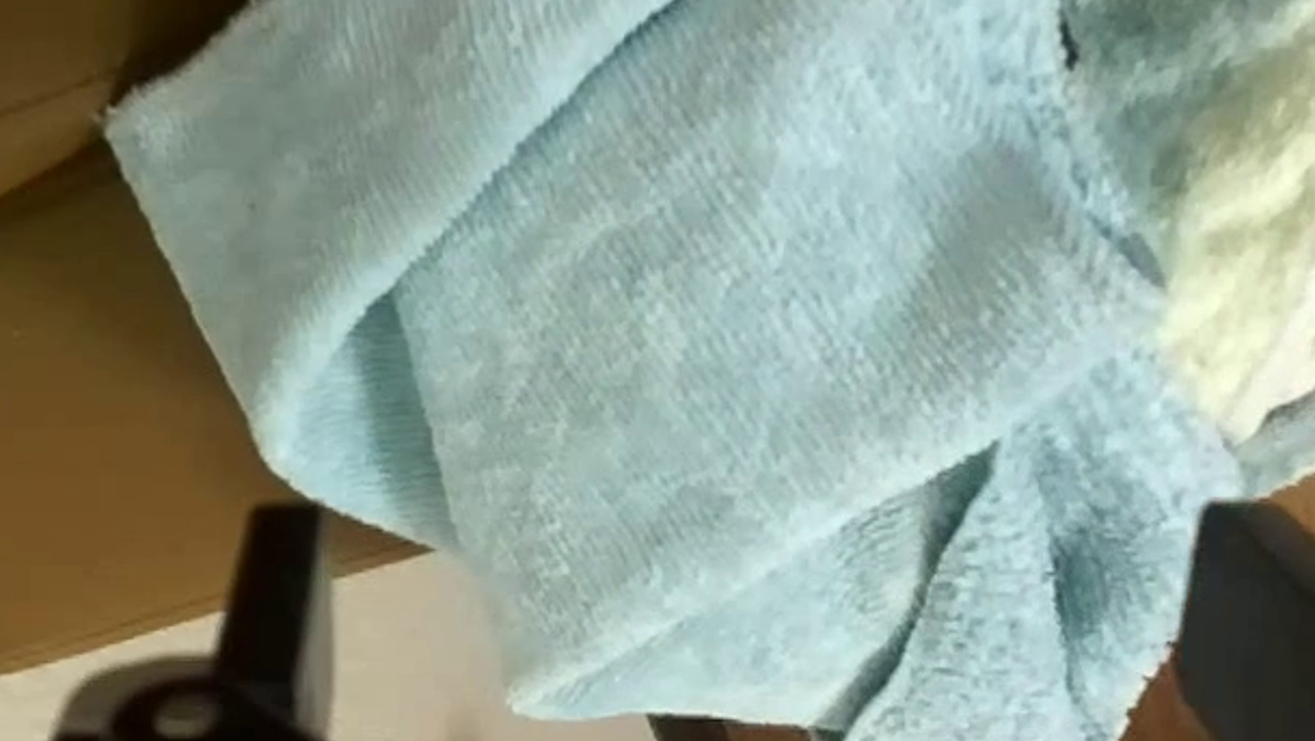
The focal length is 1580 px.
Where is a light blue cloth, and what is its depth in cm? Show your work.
Position in the image: (620, 180)
Edge pixels: (229, 381), (1096, 146)
Size in pixels = sqrt((1096 - 229)**2 + (381 - 146)**2) = 898 px
Real size ~ 13.9 cm
Depth = focal length * real size / size in pixels = 1580 * 13.9 / 898 = 24.5 cm
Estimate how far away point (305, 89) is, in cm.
24.6
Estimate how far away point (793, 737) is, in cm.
113.2
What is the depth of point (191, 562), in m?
0.333
